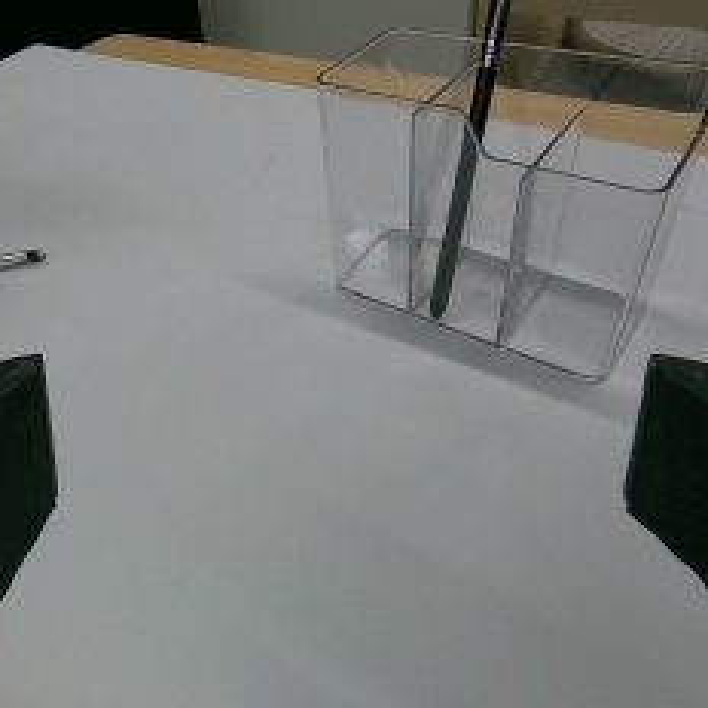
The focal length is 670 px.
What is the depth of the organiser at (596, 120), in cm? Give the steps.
Physical size ≈ 12.7 cm
Edge pixels: (321, 108), (667, 231)
Size in the image = √((667 − 321)² + (231 − 108)²) = 367 px
Distance from the camera = focal length × physical size / size in the image = 670 × 12.7 / 367 = 23.2 cm
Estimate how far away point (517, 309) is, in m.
0.256
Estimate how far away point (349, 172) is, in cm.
26.6
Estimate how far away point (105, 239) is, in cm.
37.4
